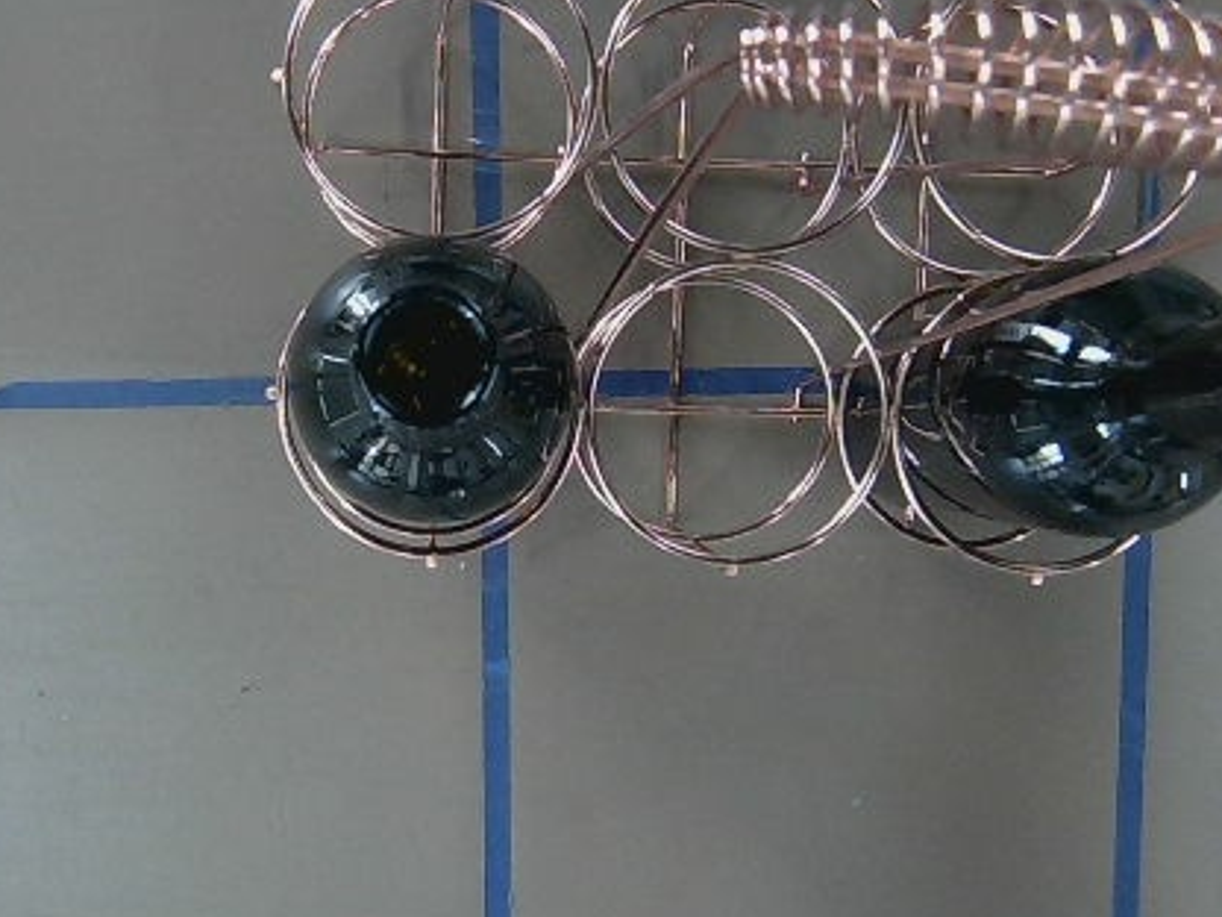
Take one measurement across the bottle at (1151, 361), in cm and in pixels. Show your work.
Actual size ≈ 5.8 cm
Edge pixels: (1123, 280), (1203, 505)
Size in pixels = √((1203 - 1123)² + (505 - 280)²) = 239 px
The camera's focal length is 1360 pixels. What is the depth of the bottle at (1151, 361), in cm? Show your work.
Distance = focal length × actual size / size in pixels = 1360 × 5.8 / 239 = 33.0 cm
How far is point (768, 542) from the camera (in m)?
0.50
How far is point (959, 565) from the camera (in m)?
0.50
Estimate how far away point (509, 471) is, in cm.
33.2
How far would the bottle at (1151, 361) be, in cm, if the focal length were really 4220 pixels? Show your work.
Distance = focal length × actual size / size in pixels = 4220 × 5.8 / 239 = 102.4 cm
